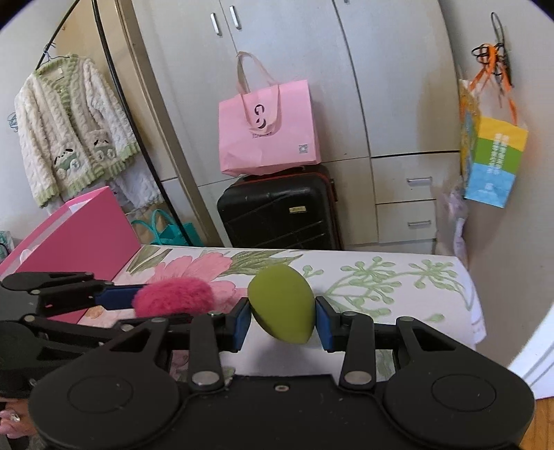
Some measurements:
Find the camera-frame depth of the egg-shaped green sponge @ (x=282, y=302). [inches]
4.9 inches.

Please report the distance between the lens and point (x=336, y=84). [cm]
55.3 centimetres.

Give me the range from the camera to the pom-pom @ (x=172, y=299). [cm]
15.2 centimetres.

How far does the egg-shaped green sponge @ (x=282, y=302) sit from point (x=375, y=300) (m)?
0.064 metres.

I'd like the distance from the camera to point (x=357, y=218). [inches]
31.0 inches.

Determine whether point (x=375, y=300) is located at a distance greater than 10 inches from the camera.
Nope.

